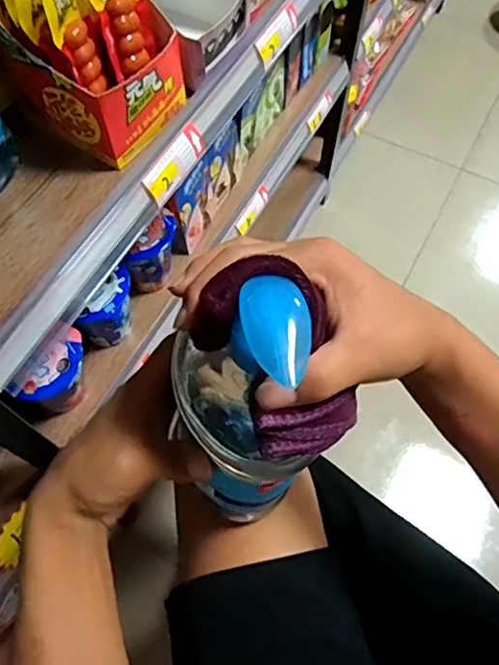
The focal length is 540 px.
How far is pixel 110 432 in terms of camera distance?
0.34 meters

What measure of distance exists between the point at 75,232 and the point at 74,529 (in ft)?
0.90

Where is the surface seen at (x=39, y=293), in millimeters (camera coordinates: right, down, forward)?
(-190, -36, 477)

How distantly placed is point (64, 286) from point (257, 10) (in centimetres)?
40.7

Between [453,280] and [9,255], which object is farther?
[453,280]

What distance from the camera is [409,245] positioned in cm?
167.8

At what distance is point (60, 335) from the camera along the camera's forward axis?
62.0cm

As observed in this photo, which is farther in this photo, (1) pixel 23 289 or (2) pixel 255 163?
(2) pixel 255 163

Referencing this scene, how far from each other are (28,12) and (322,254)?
333 mm

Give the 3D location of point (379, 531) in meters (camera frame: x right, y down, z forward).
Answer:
(0.119, 0.183, 0.508)

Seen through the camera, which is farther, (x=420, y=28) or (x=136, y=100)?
(x=420, y=28)

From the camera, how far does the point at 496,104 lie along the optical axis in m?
1.69

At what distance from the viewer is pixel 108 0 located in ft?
1.49

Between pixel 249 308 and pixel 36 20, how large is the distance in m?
0.35

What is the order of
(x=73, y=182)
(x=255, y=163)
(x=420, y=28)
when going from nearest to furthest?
(x=73, y=182) < (x=255, y=163) < (x=420, y=28)

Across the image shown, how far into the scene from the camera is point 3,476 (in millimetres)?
641

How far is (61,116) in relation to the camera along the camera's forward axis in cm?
50.2

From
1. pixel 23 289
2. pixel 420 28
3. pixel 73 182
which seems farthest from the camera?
pixel 420 28

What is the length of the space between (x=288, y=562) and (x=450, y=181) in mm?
1359

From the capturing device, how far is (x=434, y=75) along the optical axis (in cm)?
166.4

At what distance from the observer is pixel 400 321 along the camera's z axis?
29.5cm

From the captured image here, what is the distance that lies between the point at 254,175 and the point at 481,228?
0.95 meters

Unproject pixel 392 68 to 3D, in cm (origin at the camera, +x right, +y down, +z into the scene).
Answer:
(42.5, -78.5, 159.3)
